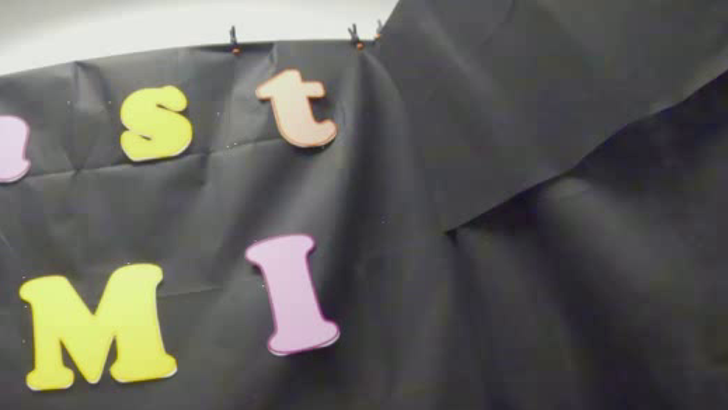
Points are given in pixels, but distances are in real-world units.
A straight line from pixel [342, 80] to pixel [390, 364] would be 92 cm long.
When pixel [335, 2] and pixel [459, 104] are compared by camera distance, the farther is pixel [335, 2].
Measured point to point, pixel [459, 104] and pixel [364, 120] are 31 cm apart.
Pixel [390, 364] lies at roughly 101 cm from the camera.
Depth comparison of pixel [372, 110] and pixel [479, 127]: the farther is pixel [372, 110].
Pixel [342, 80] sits 135 cm from the camera.
